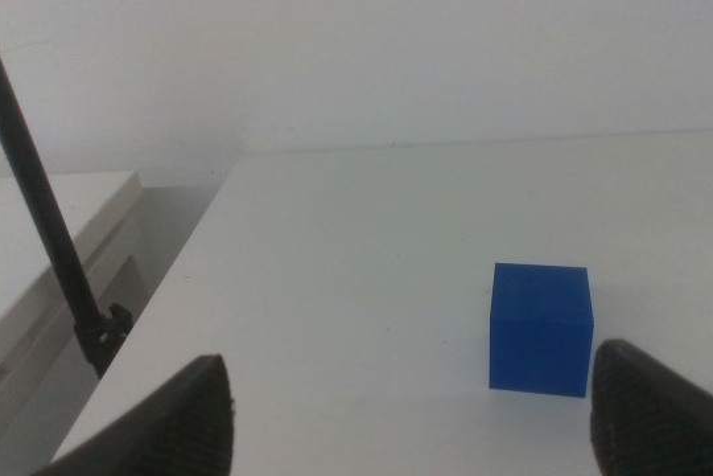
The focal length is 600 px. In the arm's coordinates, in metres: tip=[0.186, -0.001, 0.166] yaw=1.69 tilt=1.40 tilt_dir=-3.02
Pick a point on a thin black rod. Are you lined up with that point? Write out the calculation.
Thin black rod: at (34, 172)
Spot straight below the gripper: below the picture
Gap right in the picture ≈ -0.251 m
Gap up in the picture ≈ 0.290 m
Picture right, in the arm's axes = (cos(yaw), sin(yaw)) = (cos(1.69), sin(1.69)) = (-0.119, 0.993)
Picture up, in the arm's axes = (-sin(yaw), cos(yaw)) = (-0.993, -0.119)
Move = gap right × picture right + gap up × picture up = -0.251 × (-0.119, 0.993) + 0.290 × (-0.993, -0.119) = (-0.258, -0.284) m
Target = tip + move = (0.186, -0.001) + (-0.258, -0.284) = (-0.072, -0.285) m
Distance to move = √((-0.258)² + (-0.284)²) = 0.384 m
Lined up (within 0.02 m)? 0.384 ≥ 0.02, so no
